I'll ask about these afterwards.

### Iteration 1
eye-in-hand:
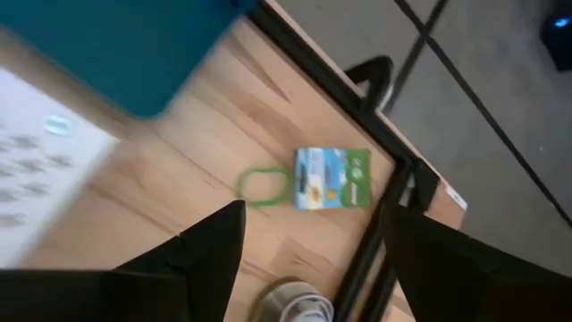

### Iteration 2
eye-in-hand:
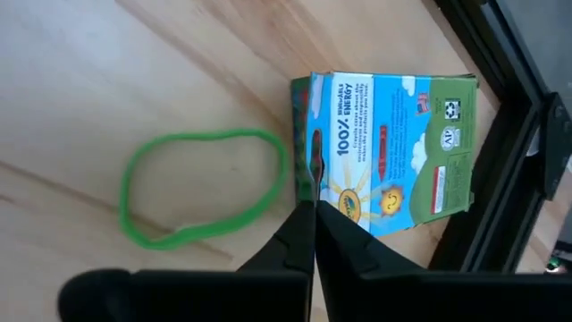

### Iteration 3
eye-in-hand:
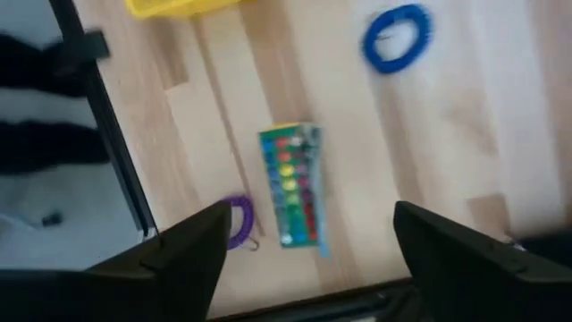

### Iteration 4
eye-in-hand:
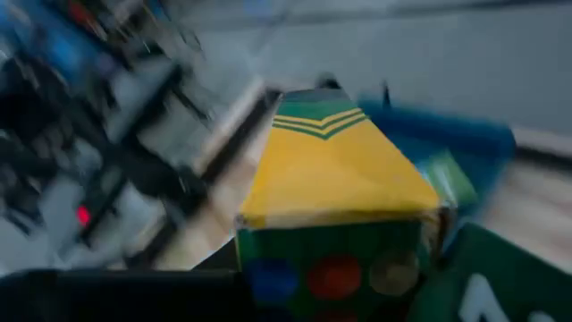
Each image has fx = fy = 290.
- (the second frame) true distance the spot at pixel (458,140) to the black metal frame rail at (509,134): 8.4 cm
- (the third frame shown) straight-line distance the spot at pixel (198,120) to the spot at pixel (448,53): 22.2 cm
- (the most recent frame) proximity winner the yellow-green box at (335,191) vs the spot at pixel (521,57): The yellow-green box at (335,191)
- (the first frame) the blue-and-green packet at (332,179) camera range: 36.5 cm
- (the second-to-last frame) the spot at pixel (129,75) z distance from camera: 26.4 cm
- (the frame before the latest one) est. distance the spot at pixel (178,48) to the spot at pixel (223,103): 6.2 cm
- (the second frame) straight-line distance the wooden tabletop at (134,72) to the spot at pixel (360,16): 10.7 cm
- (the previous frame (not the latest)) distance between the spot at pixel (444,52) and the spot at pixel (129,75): 27.6 cm
